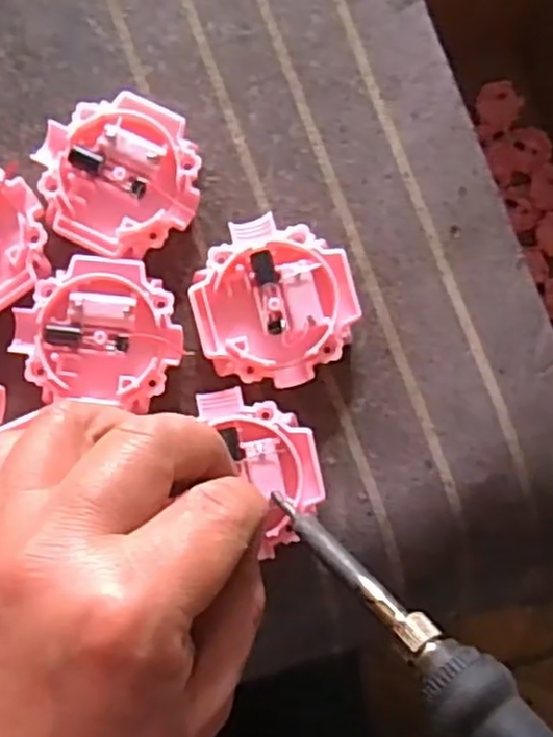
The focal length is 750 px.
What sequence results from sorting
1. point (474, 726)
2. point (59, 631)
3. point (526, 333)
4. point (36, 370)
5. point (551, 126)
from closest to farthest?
point (59, 631)
point (474, 726)
point (36, 370)
point (526, 333)
point (551, 126)

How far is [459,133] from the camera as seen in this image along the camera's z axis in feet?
0.908

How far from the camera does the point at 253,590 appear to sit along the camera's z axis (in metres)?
0.212

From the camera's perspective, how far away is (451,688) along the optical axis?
18.5cm

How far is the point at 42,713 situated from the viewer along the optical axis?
16.1 cm

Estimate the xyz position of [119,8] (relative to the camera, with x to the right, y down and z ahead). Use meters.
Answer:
(-0.057, -0.127, 0.274)

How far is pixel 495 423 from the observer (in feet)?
0.867

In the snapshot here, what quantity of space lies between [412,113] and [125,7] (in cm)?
10.8

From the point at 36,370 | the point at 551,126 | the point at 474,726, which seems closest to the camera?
the point at 474,726

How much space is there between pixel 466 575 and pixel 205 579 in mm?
132

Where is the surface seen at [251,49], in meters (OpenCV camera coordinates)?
(-0.010, -0.111, 0.275)

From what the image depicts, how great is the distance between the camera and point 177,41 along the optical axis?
0.898 ft

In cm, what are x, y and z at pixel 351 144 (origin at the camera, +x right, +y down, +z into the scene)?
(2.4, -7.7, 27.3)

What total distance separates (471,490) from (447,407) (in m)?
0.030

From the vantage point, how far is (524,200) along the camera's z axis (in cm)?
95.7

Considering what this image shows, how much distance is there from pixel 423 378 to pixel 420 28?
0.123 m

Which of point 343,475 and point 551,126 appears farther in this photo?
point 551,126

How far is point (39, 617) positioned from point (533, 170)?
91.1 centimetres

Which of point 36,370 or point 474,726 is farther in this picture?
point 36,370

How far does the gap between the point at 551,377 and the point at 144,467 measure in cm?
15.0

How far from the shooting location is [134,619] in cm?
16.1

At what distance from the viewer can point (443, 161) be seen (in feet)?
0.903

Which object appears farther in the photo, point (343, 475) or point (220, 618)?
point (343, 475)
